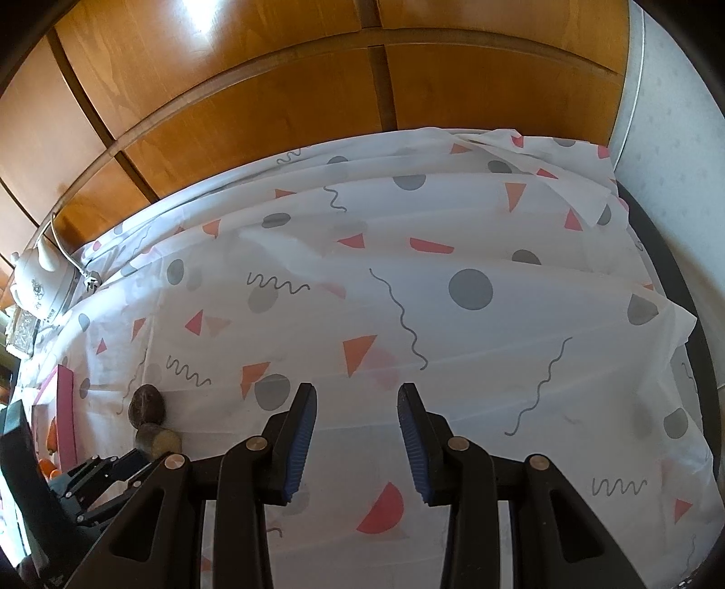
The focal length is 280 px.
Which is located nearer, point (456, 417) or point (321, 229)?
point (456, 417)

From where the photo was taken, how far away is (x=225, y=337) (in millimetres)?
229

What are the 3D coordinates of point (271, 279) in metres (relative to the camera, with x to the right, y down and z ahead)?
(-0.079, -0.034, 0.249)

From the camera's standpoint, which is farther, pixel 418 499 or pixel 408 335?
pixel 408 335

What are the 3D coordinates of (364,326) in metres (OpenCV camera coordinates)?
(0.006, 0.008, 0.209)

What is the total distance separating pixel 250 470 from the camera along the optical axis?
0.209 feet

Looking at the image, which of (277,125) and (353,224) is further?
(277,125)

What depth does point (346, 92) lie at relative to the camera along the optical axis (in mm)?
249

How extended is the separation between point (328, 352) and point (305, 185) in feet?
0.64

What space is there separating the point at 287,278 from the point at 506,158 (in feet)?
0.86

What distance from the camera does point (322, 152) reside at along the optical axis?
30.5 centimetres

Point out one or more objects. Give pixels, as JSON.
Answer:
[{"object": "white kettle", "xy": [38, 276]}]

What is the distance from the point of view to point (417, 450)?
81mm

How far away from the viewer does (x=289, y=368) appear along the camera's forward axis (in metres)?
0.20

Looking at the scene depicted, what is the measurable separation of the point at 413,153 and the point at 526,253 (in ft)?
0.59

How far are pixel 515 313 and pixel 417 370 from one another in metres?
0.08

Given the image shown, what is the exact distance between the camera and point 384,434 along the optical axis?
17.0cm

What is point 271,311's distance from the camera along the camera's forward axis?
0.23 meters
